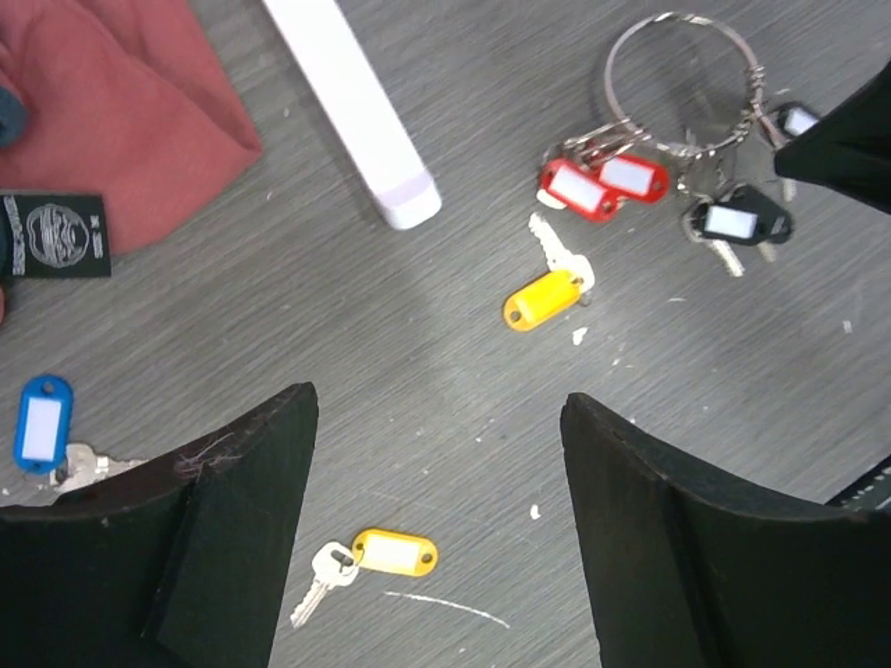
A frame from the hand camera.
Operator: Suppose a toy car drives from the red cloth at [125, 112] straight to the photo's left side. Does it have to cross the middle of the photo?
1: yes 2: no
Robot: 2
Operator: Sliding the red cloth at [125, 112] straight sideways out of the frame, which way is the shorter trip, right or left?
1: left 2: right
Robot: 1
